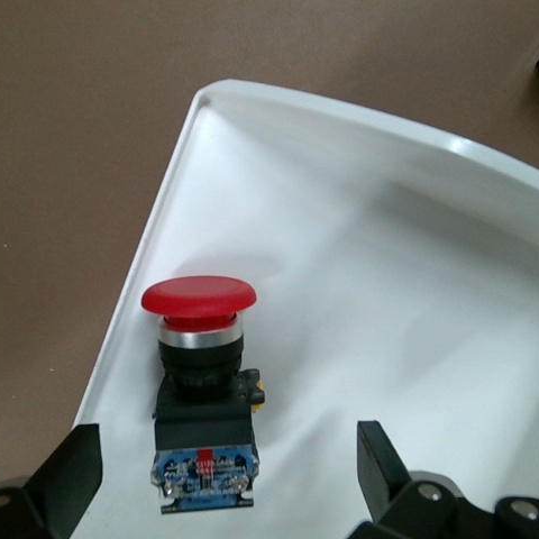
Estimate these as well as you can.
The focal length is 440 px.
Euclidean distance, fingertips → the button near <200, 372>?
3.2 cm
